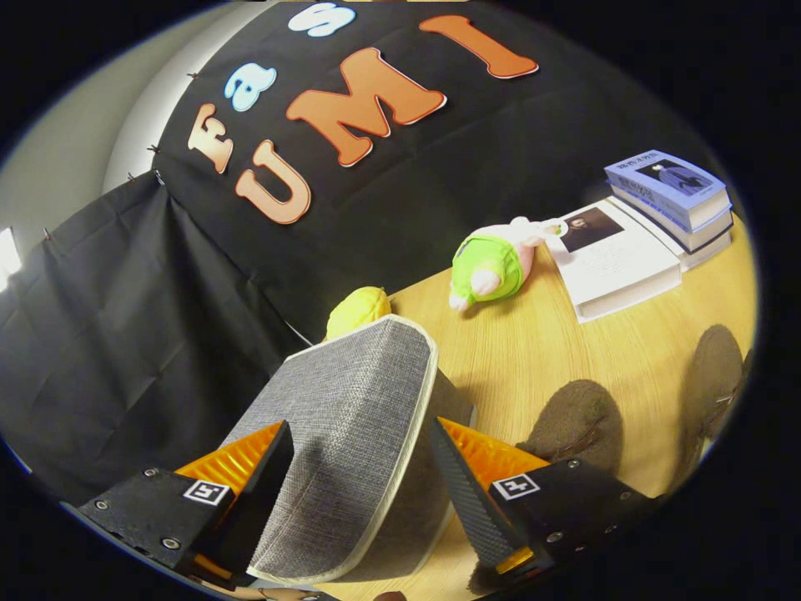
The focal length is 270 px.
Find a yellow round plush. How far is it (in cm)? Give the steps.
Position in the image: (365, 305)
Endpoints: (328, 321), (386, 295)
Size in pixels = sqrt((386 - 328)**2 + (321 - 295)**2) = 64 px
Actual size ~ 14.8 cm
Depth = focal length * actual size / size in pixels = 270 * 14.8 / 64 = 62.4 cm
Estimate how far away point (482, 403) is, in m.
0.283
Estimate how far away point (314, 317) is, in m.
1.134
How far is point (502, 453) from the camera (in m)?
0.092
